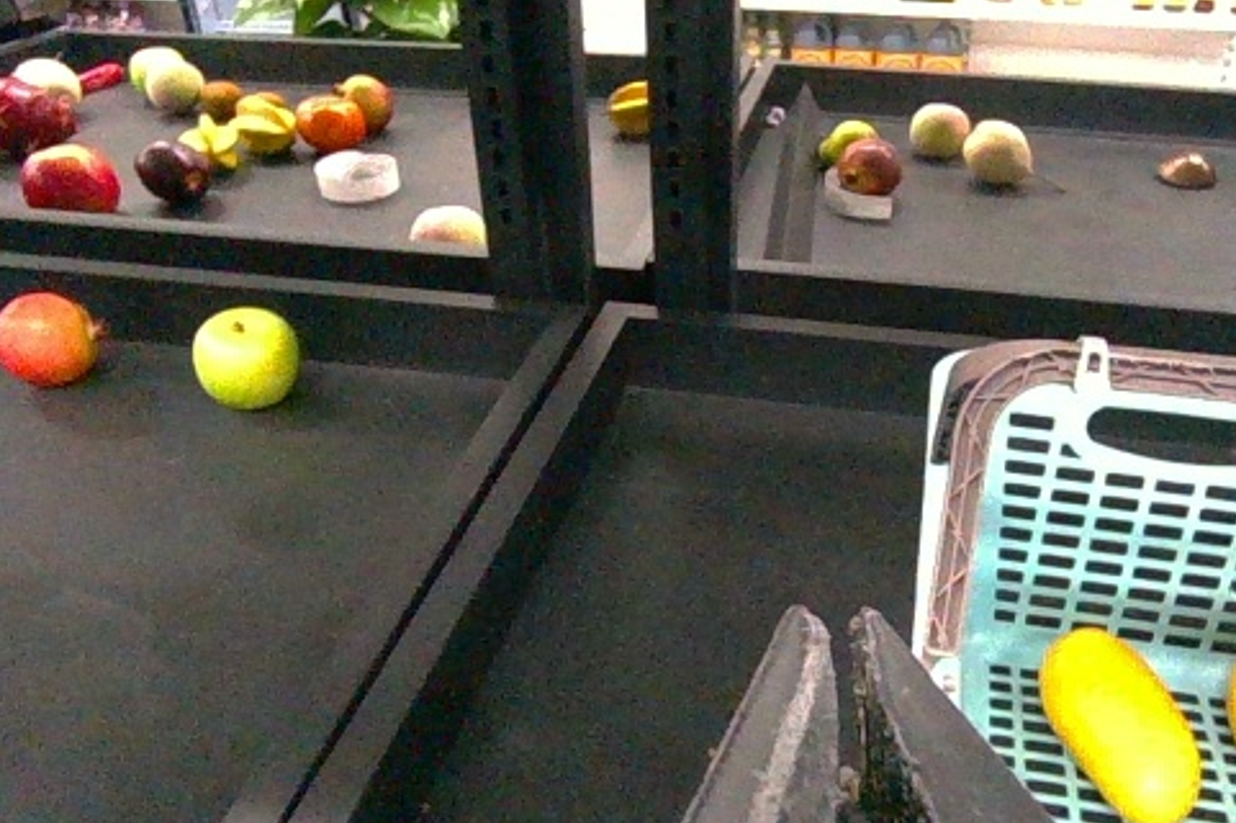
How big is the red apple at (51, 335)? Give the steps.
Actual size ≈ 7.7 cm
Edges: (13, 374), (80, 307)
Size in the image = √((80 − 13)² + (374 − 307)²) = 95 px
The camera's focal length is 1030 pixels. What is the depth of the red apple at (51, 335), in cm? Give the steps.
Depth = focal length × actual size / size in the image = 1030 × 7.7 / 95 = 83.5 cm
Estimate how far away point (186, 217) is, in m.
1.214
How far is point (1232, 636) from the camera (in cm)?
60.5
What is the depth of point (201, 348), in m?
0.835
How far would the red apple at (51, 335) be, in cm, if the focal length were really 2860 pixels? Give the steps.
Depth = focal length × actual size / size in the image = 2860 × 7.7 / 95 = 231.8 cm
